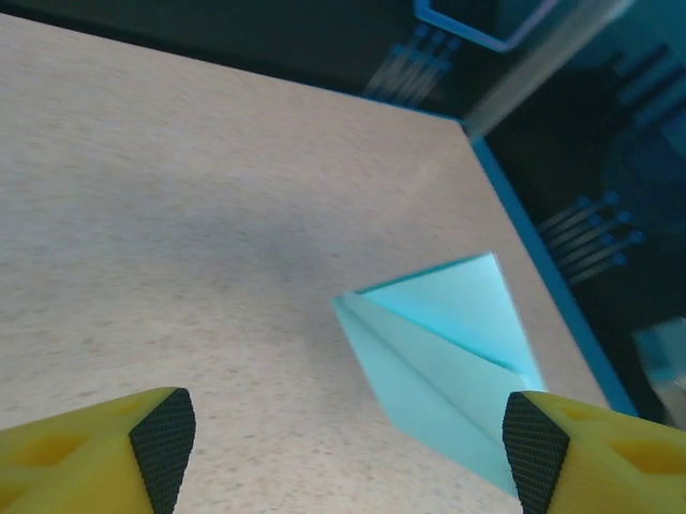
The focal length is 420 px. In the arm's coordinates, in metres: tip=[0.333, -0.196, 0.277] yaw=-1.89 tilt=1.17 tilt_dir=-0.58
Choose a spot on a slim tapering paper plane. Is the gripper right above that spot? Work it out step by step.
Slim tapering paper plane: pixel (436, 336)
Going straight down, the gripper lands at: (146, 503)
Gap right in the picture ≈ 0.090 m
Gap up in the picture ≈ 0.065 m
Picture right, in the arm's axes = (cos(yaw), sin(yaw)) = (cos(-1.89), sin(-1.89)) = (-0.314, -0.949)
Picture up, in the arm's axes = (-sin(yaw), cos(yaw)) = (0.949, -0.314)
Move = gap right × picture right + gap up × picture up = 0.090 × (-0.314, -0.949) + 0.065 × (0.949, -0.314) = (0.033, -0.106) m
Goal = tip + move = (0.333, -0.196) + (0.033, -0.106) = (0.366, -0.302) m
Distance to move = √(0.033² + (-0.106)²) = 0.111 m
Lined up (within 0.02 m)? 0.111 ≥ 0.02, so no
